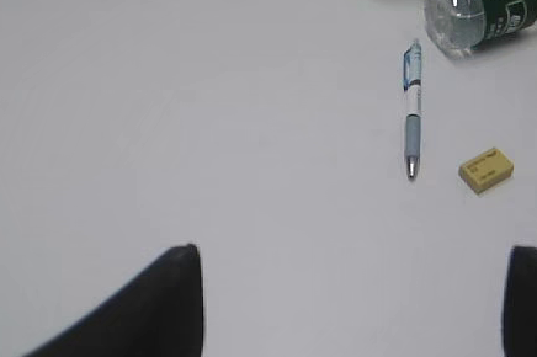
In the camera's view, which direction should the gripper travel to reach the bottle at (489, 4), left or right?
right

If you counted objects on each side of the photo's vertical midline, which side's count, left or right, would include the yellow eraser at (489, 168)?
right

